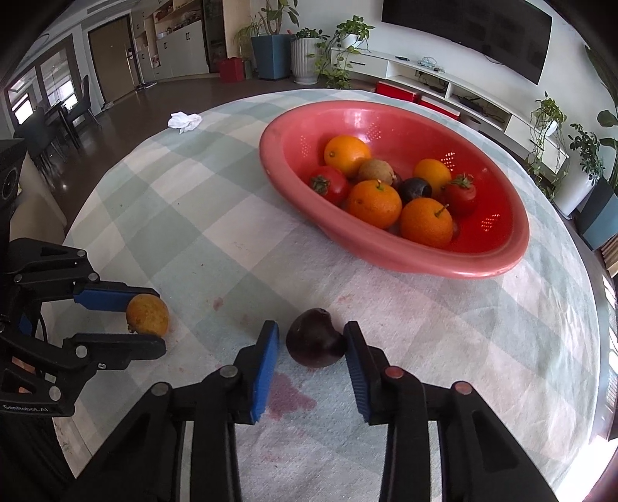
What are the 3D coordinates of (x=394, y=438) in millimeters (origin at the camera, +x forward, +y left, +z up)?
(48, -23, -45)

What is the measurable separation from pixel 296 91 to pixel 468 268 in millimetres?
427

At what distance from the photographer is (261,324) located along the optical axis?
13.3 centimetres

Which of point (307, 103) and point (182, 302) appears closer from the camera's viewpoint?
point (182, 302)

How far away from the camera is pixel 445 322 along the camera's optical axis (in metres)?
0.131

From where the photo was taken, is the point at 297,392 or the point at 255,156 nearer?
the point at 297,392

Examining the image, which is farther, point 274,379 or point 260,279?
point 260,279

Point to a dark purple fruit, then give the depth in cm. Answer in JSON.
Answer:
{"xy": [315, 342], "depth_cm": 10.7}

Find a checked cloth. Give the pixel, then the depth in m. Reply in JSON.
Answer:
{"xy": [193, 216], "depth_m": 0.175}

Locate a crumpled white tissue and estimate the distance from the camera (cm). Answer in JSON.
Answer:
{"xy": [184, 121], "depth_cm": 24.8}

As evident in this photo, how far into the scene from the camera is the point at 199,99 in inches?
67.86

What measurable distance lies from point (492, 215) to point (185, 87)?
11.804 ft

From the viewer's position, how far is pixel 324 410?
108mm

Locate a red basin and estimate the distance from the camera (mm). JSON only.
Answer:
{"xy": [386, 255], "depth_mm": 88}

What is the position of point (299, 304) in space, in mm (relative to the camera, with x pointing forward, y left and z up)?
(139, 6, -22)

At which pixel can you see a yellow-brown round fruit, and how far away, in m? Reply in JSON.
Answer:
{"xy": [148, 314], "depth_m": 0.105}

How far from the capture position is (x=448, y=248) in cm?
14.6

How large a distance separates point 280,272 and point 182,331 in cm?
7.4

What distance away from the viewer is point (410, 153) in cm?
20.1

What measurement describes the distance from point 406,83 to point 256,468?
7.030 ft

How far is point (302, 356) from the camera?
0.357 ft

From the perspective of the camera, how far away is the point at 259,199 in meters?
0.186
